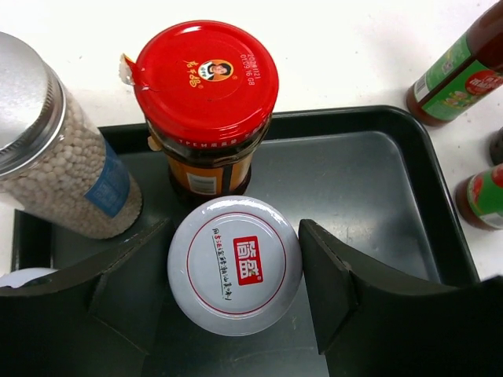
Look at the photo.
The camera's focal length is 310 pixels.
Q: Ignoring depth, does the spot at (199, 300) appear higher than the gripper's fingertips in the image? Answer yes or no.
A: no
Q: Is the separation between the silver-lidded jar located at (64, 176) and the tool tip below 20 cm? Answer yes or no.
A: yes
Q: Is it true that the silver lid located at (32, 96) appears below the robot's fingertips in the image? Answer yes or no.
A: no
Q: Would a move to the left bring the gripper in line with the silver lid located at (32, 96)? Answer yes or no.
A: yes
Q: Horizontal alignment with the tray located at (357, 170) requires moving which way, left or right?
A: right
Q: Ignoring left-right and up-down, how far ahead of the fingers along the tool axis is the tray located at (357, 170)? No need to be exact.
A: 11 cm
